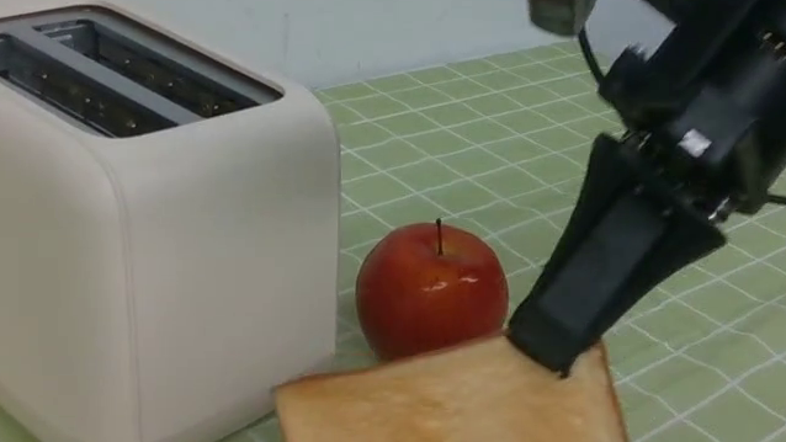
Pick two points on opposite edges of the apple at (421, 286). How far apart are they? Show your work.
Actual size ~ 7.7 cm
Edge pixels: (357, 303), (501, 267)
Size in the image = sqrt((501 - 357)**2 + (303 - 267)**2) = 148 px
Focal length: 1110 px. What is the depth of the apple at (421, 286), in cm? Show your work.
Distance = focal length * actual size / size in the image = 1110 * 7.7 / 148 = 57.8 cm
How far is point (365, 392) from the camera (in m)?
0.394
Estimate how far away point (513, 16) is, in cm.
110.0
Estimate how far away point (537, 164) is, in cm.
88.2
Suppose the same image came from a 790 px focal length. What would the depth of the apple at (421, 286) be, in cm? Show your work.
Distance = focal length * actual size / size in the image = 790 * 7.7 / 148 = 41.1 cm
